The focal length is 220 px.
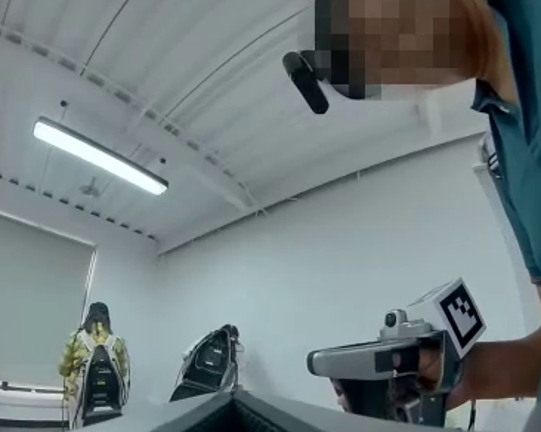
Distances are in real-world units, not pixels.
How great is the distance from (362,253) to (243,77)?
5.207ft

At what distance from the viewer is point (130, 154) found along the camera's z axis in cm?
190.0

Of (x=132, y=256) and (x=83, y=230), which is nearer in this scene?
(x=83, y=230)

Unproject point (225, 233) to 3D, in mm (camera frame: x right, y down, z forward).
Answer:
(-569, 206, 2819)

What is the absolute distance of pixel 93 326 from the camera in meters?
1.121

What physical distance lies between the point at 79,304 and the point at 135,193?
1.697 meters

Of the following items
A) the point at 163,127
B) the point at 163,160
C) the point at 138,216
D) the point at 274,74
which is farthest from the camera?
the point at 138,216

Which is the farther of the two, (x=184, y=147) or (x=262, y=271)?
(x=262, y=271)

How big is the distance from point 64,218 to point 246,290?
2.618m

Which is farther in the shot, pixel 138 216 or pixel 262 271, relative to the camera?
pixel 138 216

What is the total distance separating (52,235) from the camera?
6.980 feet

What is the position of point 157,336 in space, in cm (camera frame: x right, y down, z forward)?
(-165.7, 173.5, 266.3)

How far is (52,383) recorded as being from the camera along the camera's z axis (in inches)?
53.19

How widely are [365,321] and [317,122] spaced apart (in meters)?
1.612

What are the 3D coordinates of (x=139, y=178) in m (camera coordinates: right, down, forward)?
(-1.053, -0.362, 1.686)

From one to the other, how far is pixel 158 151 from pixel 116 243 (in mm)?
1974

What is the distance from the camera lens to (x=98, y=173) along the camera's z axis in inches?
79.41

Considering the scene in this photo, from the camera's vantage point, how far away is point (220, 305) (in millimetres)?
2325

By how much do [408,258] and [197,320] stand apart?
231.7 centimetres

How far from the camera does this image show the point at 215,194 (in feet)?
8.393

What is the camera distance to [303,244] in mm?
2156

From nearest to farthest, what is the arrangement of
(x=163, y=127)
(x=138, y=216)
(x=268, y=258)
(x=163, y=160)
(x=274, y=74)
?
1. (x=274, y=74)
2. (x=163, y=127)
3. (x=163, y=160)
4. (x=268, y=258)
5. (x=138, y=216)

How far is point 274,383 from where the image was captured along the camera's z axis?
159.4 centimetres
